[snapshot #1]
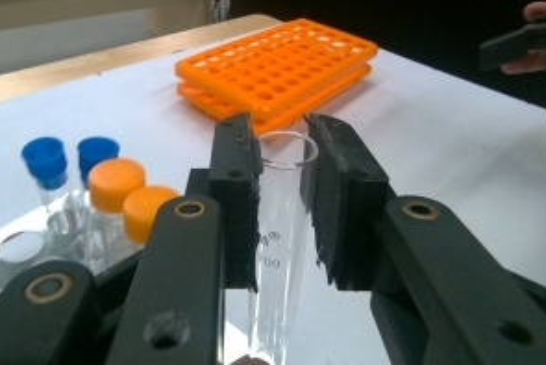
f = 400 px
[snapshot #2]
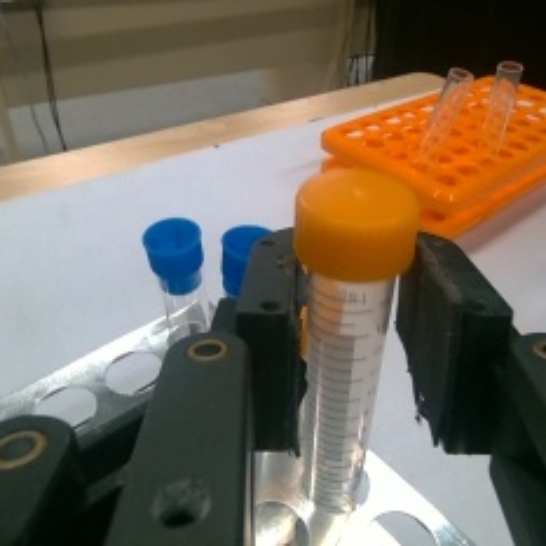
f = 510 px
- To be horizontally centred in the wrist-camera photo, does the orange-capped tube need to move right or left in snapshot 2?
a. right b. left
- b
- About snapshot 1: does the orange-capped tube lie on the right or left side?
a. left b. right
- a
